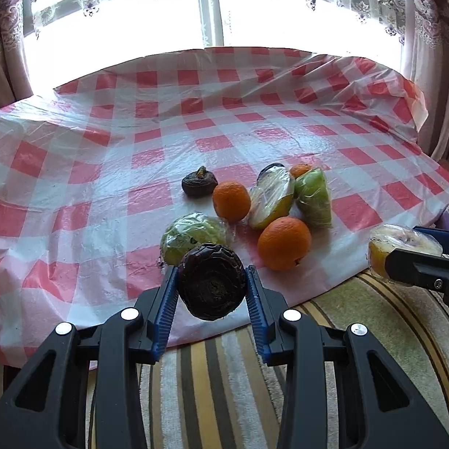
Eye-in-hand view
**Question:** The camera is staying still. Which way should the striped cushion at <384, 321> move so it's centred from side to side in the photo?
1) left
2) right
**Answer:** 1)

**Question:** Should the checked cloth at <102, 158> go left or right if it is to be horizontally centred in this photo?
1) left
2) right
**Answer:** 2)

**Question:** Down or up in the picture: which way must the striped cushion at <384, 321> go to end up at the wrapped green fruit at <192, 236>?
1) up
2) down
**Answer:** 1)

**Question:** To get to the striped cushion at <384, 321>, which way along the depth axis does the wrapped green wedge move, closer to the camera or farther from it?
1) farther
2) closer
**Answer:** 2)

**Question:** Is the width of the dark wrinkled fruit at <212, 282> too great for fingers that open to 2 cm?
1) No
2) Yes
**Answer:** 2)

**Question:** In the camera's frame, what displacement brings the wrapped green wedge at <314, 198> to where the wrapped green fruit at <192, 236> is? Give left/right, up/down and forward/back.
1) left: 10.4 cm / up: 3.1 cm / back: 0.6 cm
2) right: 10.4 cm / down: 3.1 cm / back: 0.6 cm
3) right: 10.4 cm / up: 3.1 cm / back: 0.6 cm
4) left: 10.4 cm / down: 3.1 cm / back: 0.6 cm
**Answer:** 4)

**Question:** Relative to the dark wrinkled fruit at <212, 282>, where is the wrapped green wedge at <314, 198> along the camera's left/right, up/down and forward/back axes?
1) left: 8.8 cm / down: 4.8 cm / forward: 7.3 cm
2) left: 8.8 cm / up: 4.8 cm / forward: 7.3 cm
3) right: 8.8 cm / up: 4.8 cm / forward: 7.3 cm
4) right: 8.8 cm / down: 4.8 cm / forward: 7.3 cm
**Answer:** 3)

